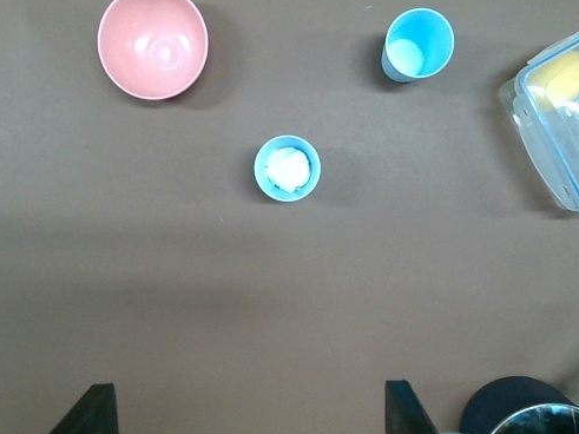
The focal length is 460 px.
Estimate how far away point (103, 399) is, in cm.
13.8
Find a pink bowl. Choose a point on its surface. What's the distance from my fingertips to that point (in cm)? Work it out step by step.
Where the fingertips would meet: pixel (252, 387), depth ≈ 16.4 cm
Pink bowl: pixel (152, 27), depth ≈ 57.6 cm
Forward = object depth − fingertip depth = 57.6 − 16.4 = 41.2 cm
Right of the fingertips ≈ -15.3 cm
Down from the fingertips ≈ -30.5 cm
Total distance = √(forward² + right² + down²) = √(41.2² + (-15.3)² + (-30.5)²) = 53.5 cm
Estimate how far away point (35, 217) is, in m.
0.626
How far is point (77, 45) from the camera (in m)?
0.599
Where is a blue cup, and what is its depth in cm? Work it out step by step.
Pixel: (419, 43)
Edges: (418, 8), (418, 79)
Apparent span = 79 − 8 = 71 px
Physical span ≈ 8.7 cm
Depth = focal length × physical span / apparent span = 460 × 8.7 / 71 = 56.4 cm
